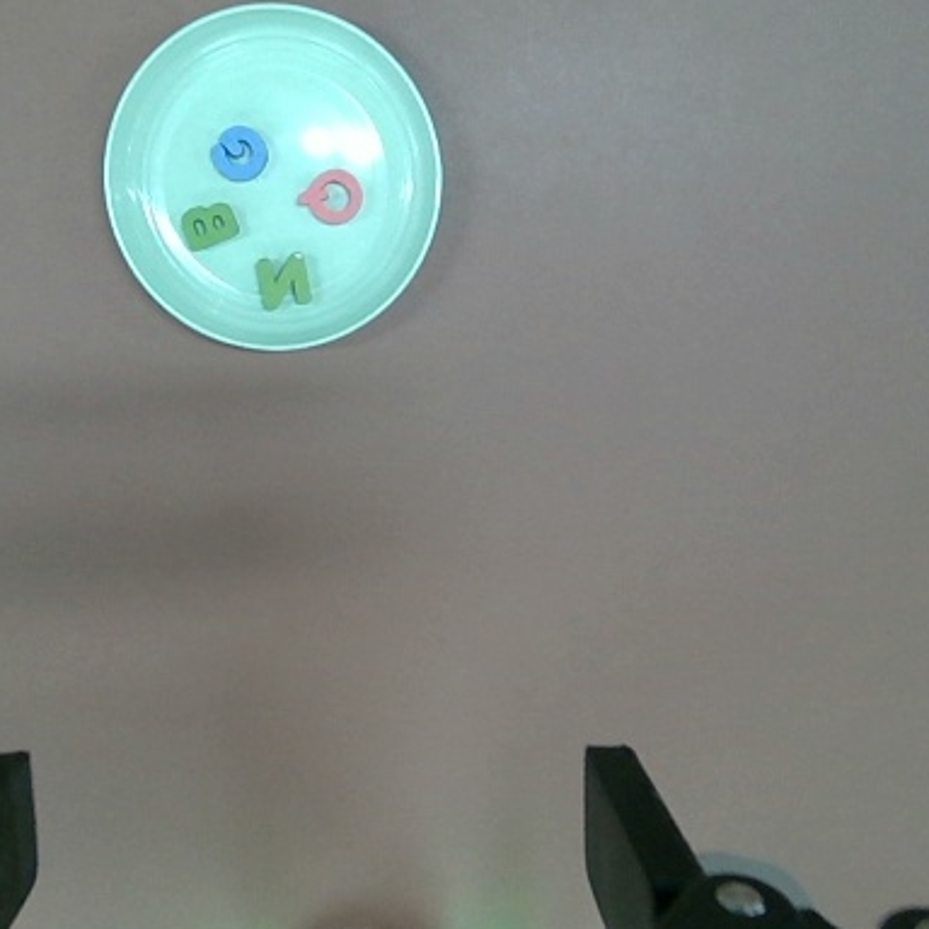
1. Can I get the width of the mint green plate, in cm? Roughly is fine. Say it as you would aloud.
Twenty centimetres.
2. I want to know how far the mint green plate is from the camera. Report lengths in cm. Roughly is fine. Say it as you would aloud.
Fifty-seven centimetres.
